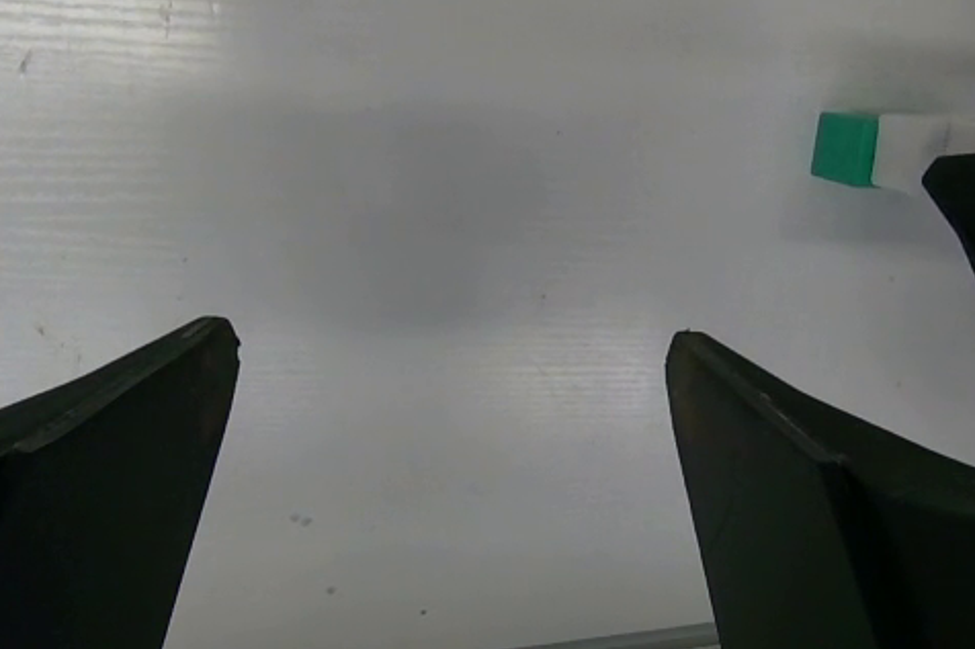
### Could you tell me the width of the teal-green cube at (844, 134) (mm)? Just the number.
27

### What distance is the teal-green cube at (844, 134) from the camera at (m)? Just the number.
0.352

